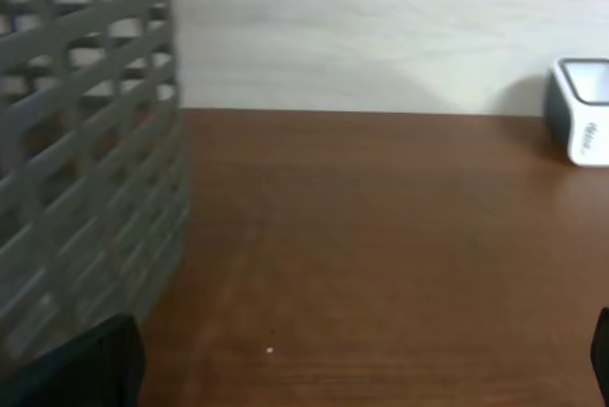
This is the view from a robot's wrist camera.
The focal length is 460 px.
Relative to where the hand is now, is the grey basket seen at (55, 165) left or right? left
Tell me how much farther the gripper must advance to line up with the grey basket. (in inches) 3.8
